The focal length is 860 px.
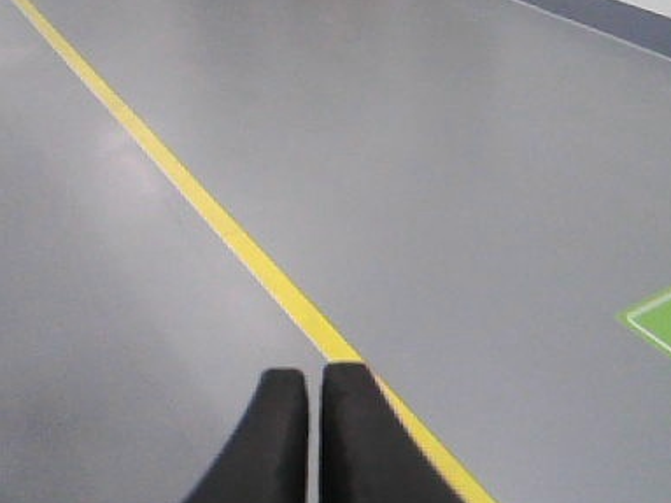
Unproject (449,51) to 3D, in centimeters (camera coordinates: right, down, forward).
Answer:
(35.3, -62.0, 266.6)

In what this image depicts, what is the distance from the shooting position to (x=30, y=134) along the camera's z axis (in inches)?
94.12

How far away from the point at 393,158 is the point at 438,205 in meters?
0.244

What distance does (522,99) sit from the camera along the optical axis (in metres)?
2.375

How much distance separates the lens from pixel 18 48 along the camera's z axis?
292.8 cm

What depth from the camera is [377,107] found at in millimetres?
2385

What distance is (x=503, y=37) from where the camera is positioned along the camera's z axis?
2.734m

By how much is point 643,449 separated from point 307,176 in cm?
103.6

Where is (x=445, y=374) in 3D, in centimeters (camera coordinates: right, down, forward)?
(19.3, 21.4, 153.0)

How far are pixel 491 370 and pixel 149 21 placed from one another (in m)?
2.067

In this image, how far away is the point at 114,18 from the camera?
3.114 meters

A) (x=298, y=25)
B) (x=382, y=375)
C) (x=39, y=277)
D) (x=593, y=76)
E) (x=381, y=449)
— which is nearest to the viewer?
(x=381, y=449)

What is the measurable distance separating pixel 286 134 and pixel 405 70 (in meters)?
0.499

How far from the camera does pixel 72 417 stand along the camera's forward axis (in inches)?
59.18

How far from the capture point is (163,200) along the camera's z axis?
2060 mm

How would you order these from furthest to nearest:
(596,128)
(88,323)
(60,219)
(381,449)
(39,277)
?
(596,128) > (60,219) > (39,277) > (88,323) > (381,449)

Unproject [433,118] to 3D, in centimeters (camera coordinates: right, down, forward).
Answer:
(26.4, -35.8, 231.6)

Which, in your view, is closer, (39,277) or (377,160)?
(39,277)

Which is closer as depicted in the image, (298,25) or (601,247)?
(601,247)

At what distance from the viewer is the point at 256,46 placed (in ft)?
9.198

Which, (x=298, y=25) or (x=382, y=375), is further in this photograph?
(x=298, y=25)

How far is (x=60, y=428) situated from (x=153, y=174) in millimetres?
843

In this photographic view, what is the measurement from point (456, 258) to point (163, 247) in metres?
0.637
